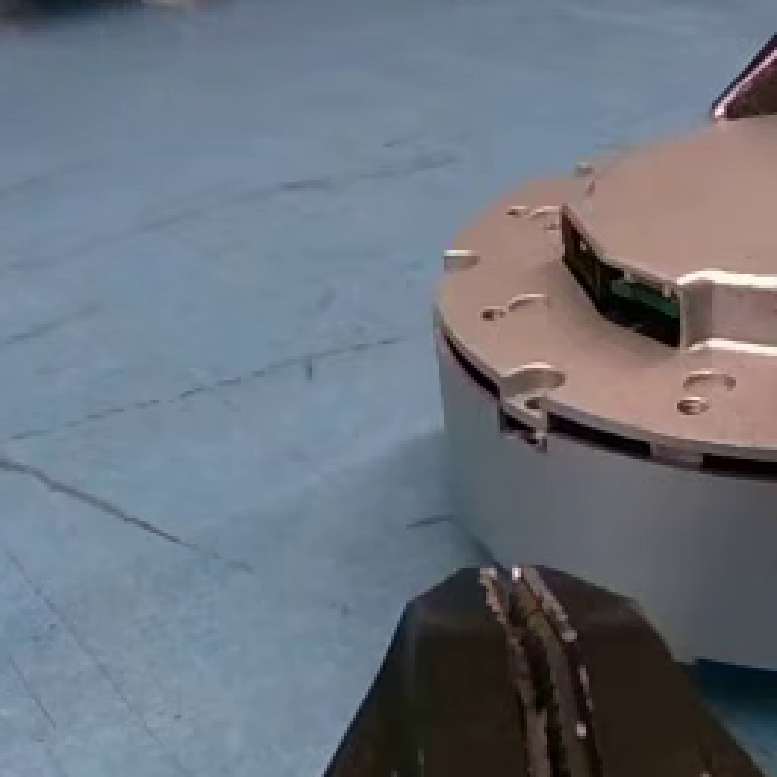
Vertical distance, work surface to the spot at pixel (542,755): 43 mm.
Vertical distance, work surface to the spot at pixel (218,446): 0 mm.
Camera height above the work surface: 98 mm.
